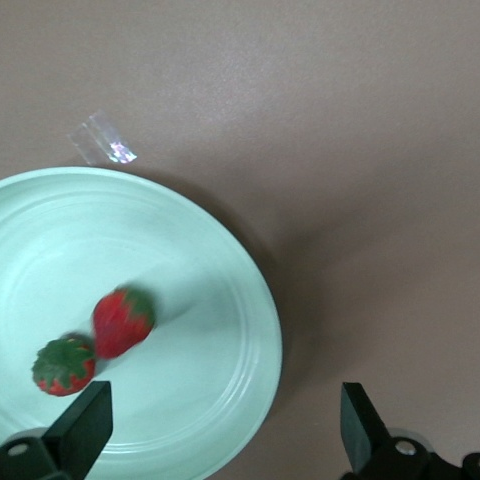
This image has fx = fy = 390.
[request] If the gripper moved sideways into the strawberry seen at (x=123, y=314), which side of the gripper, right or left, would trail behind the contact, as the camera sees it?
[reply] right
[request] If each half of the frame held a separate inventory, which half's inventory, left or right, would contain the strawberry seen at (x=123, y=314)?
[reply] left
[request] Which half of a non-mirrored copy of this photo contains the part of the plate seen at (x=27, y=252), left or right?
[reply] left
